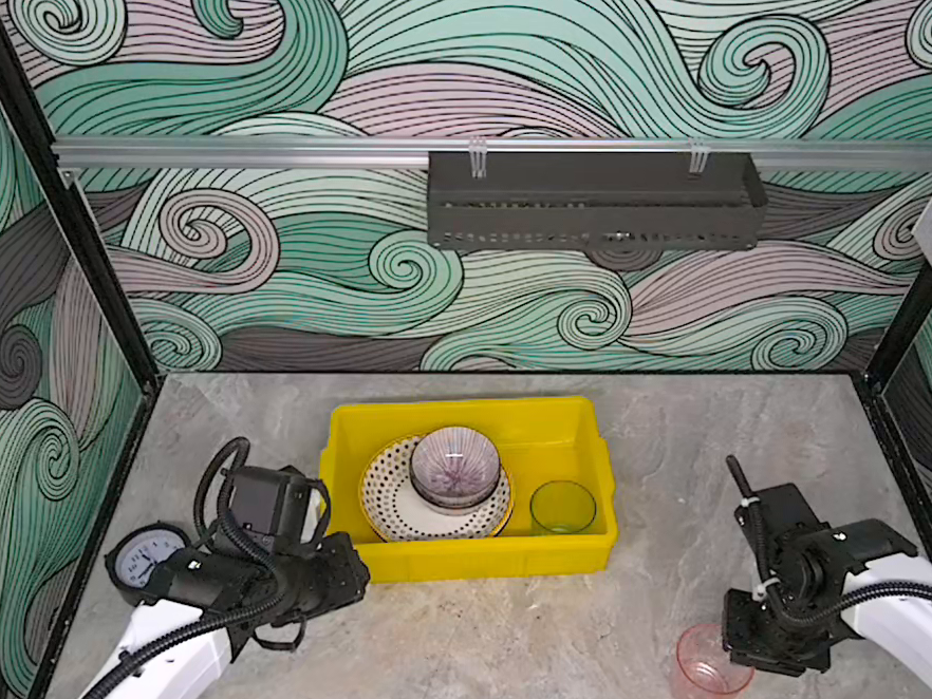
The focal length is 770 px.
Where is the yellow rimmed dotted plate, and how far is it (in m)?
(391, 506), 1.027 m
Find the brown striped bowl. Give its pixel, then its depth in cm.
(451, 467), 102.5 cm
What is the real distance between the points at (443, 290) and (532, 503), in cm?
38.1
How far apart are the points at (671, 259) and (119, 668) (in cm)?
90.6
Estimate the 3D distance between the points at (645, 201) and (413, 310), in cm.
38.9
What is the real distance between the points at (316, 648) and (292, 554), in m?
0.296
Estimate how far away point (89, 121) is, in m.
0.953
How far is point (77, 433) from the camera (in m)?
1.074
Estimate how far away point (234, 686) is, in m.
0.910
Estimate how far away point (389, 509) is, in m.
1.024
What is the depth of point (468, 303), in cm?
117.1
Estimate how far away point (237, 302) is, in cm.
116.1
